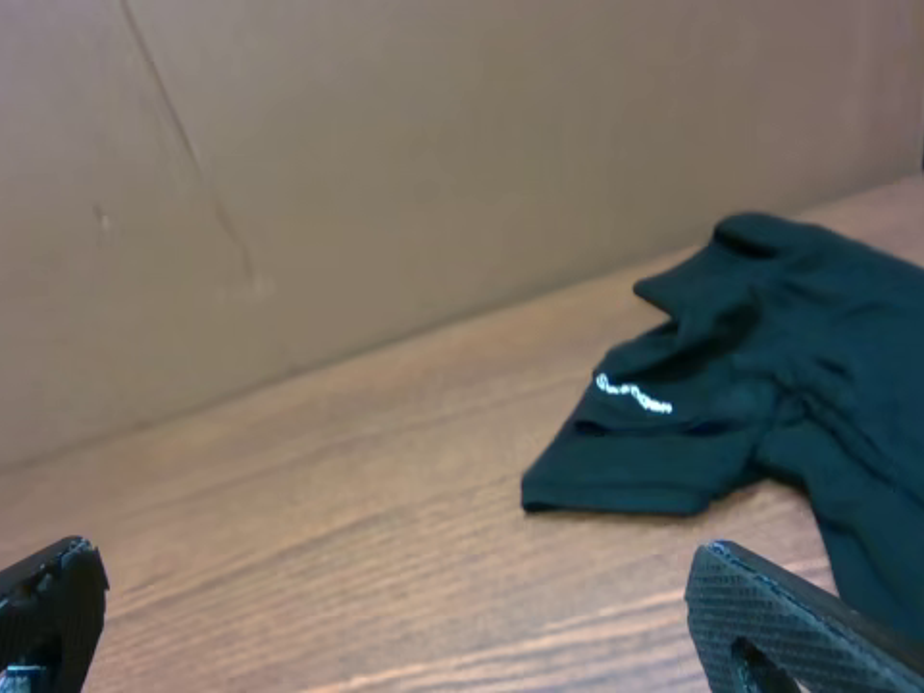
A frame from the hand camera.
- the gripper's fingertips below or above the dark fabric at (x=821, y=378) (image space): below
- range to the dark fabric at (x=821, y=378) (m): 0.348
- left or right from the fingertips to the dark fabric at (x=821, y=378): right
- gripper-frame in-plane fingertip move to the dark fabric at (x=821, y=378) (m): right: 0.238; down: 0.091
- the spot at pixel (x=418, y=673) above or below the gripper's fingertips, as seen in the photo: below
